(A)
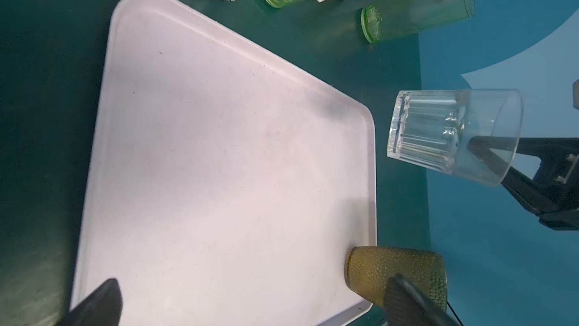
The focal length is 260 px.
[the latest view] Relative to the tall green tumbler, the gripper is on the left.
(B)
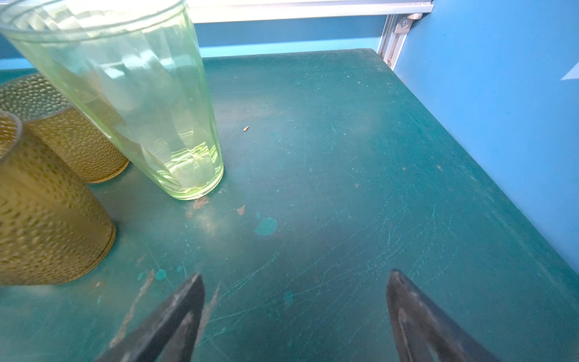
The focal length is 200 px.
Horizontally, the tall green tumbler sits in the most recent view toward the left.
